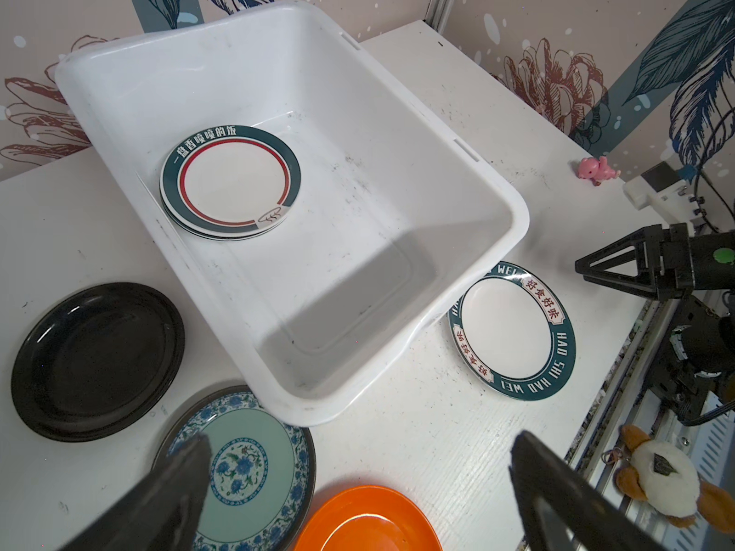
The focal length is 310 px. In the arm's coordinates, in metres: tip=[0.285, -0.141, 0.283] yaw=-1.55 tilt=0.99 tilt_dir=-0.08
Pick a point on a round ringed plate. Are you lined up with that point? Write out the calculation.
Round ringed plate: pixel (231, 182)
Going straight down, the gripper lands at: (318, 454)
Error right in the picture ≈ -0.141 m
Error up in the picture ≈ 0.314 m
Picture right, in the arm's axes = (cos(yaw), sin(yaw)) = (cos(-1.55), sin(-1.55)) = (0.021, -1.000)
Picture up, in the arm's axes = (-sin(yaw), cos(yaw)) = (1.000, 0.021)
Move = error right · picture right + error up · picture up = -0.141 · (0.021, -1.000) + 0.314 · (1.000, 0.021) = (0.311, 0.148) m
New position = tip + move = (0.285, -0.141) + (0.311, 0.148) = (0.596, 0.007) m
Distance to move = √(0.311² + 0.148²) = 0.344 m
Lined up (within 0.02 m)? 0.344 ≥ 0.02, so no
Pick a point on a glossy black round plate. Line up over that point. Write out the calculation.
Glossy black round plate: pixel (97, 359)
Going straight down, the gripper lands at: (318, 454)
Error right in the picture ≈ -0.234 m
Error up in the picture ≈ 0.081 m
Picture right, in the arm's axes = (cos(yaw), sin(yaw)) = (cos(-1.55), sin(-1.55)) = (0.021, -1.000)
Picture up, in the arm's axes = (-sin(yaw), cos(yaw)) = (1.000, 0.021)
Move = error right · picture right + error up · picture up = -0.234 · (0.021, -1.000) + 0.081 · (1.000, 0.021) = (0.076, 0.236) m
New position = tip + move = (0.285, -0.141) + (0.076, 0.236) = (0.361, 0.095) m
Distance to move = √(0.076² + 0.236²) = 0.248 m
Lined up already (within 0.02 m)? 0.248 ≥ 0.02, so no
